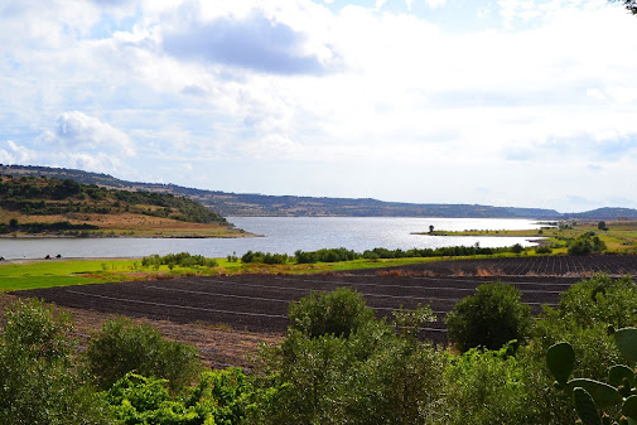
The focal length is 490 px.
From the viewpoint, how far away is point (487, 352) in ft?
38.6

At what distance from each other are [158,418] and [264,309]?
24754 millimetres

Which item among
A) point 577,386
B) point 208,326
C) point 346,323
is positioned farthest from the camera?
point 208,326

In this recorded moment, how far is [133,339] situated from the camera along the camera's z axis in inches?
510

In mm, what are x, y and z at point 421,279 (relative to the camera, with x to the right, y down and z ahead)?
(10487, 6788, 49513)

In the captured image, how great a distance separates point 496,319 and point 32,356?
1376cm

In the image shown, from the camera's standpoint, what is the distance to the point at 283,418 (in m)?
6.97

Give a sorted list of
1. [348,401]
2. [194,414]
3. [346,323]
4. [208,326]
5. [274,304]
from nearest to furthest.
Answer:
[348,401], [194,414], [346,323], [208,326], [274,304]

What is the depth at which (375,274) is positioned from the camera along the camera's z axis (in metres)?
53.4

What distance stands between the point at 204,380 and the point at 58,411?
6.00 meters

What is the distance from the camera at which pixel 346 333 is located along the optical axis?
14268mm

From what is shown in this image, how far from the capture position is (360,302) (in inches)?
594

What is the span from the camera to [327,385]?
276 inches

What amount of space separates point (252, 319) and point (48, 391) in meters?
24.9

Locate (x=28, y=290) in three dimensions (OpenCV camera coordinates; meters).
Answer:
(-25.66, 6.94, 43.69)

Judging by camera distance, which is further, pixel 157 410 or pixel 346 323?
pixel 346 323

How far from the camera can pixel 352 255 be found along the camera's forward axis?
73706mm

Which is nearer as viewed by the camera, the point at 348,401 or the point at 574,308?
the point at 348,401

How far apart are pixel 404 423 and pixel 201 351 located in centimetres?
1520

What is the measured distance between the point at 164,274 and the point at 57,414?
53454 mm

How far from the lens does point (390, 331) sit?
332 inches

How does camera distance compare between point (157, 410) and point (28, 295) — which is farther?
point (28, 295)

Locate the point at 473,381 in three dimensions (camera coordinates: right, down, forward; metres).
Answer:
(2.20, 2.40, 6.91)
